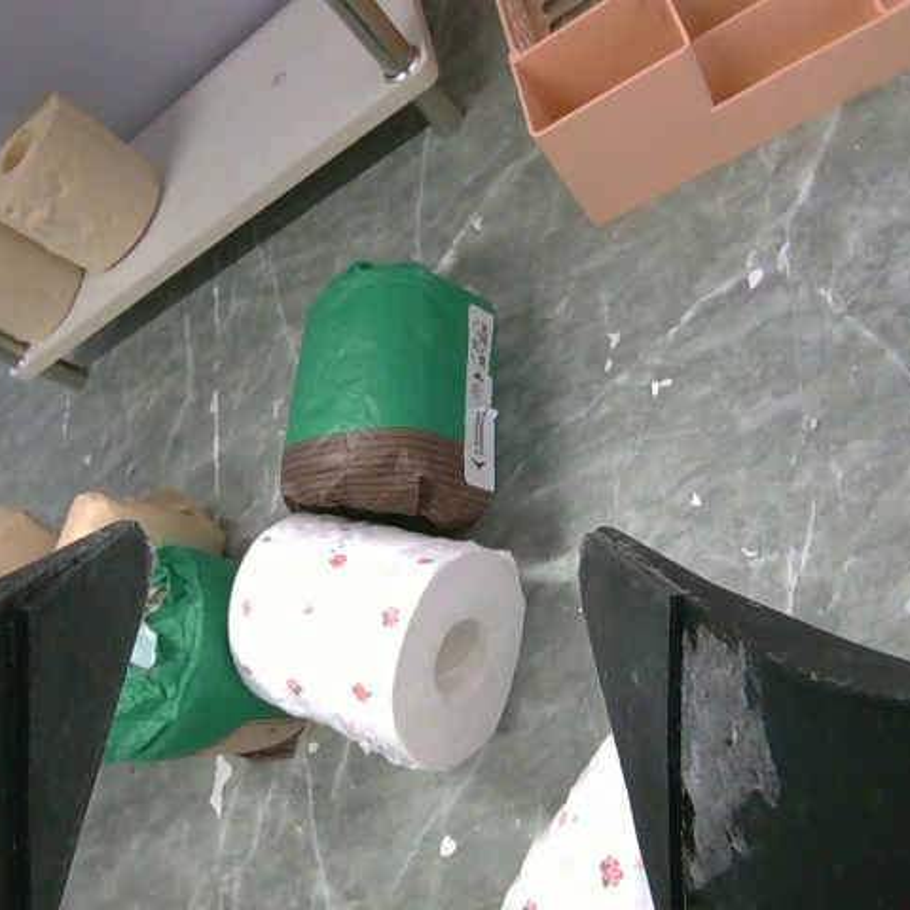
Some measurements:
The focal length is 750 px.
If this image were displayed mirrored, would the green roll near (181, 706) show up on the left or right half?
right
Starting from the middle of the photo, should the arm slide left or right to touch the green roll?
left
